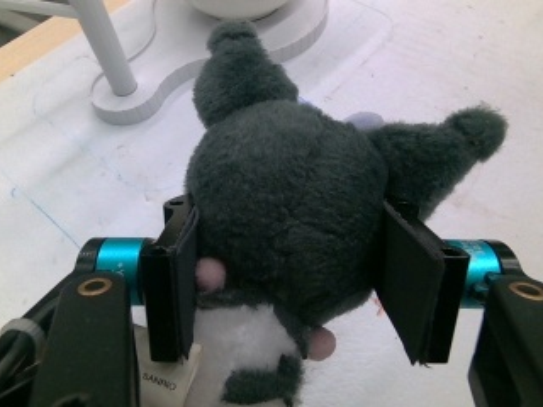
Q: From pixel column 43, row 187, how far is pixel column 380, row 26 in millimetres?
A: Roughly 319 millimetres
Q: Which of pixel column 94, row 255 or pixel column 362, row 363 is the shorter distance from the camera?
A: Pixel column 94, row 255
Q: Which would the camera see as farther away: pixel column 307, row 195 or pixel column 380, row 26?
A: Pixel column 380, row 26
